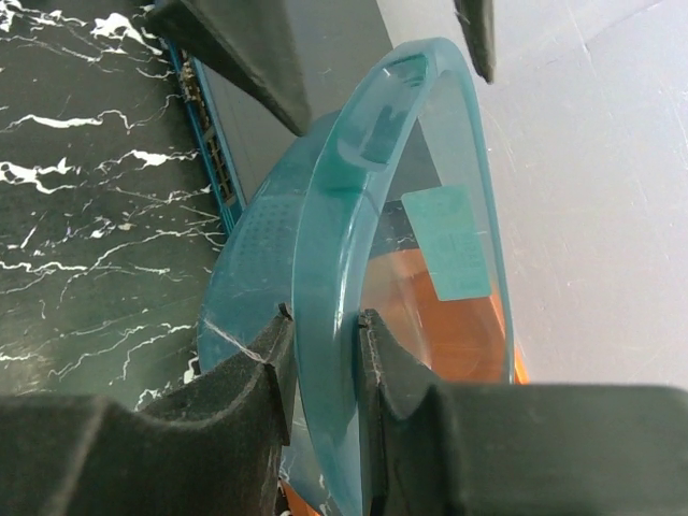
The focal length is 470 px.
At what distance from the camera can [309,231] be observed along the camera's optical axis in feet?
0.468

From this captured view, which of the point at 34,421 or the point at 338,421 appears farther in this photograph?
the point at 338,421

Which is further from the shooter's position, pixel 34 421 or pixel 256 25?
pixel 256 25

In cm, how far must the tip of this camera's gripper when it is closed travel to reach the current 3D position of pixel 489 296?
20.2

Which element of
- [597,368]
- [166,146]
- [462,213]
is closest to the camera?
[462,213]

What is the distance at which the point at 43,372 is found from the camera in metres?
0.315

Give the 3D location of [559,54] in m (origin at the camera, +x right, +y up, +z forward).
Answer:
(0.243, 0.230, 0.520)

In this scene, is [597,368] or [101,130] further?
[597,368]

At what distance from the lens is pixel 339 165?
153mm

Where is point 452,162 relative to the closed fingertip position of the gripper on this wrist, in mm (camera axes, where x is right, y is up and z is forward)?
(71, 77, 133)

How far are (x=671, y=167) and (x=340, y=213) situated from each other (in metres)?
0.477

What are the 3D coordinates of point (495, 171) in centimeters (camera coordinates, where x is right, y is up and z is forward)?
(19.5, 11.2, 60.0)

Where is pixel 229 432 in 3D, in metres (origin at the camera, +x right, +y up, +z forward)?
(-0.016, -0.025, 0.067)

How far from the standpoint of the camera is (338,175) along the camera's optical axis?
150 millimetres

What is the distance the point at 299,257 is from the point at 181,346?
0.900ft

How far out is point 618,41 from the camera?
47.9 cm

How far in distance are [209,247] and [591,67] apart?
0.446 metres

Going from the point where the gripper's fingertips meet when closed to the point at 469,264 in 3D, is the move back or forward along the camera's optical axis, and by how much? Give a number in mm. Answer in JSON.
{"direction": "forward", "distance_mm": 167}

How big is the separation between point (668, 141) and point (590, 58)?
12.1cm

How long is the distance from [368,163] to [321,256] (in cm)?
3.7

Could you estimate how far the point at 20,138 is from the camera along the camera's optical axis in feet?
1.134

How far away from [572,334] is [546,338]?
0.109 ft

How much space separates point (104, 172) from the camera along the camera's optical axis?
377 mm

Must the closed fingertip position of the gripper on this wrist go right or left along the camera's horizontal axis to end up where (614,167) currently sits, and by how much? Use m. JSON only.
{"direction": "right", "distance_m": 0.304}

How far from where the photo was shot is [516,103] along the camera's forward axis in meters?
0.564

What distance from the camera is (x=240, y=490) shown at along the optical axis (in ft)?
0.242

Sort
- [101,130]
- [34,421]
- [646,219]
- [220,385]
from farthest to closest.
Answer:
[646,219]
[101,130]
[220,385]
[34,421]
